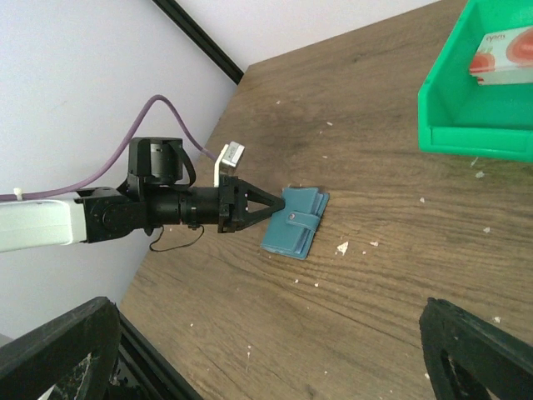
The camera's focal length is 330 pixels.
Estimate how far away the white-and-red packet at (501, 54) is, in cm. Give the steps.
Real size: about 6.3 cm
Edges: (501, 31), (501, 84)
Size in pixels = 84 - 31 = 53 px
Distance from the camera = focal length * real size / size in pixels = 330 * 6.3 / 53 = 39.2 cm
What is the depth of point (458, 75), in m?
0.380
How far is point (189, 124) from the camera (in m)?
0.875
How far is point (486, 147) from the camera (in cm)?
32.4
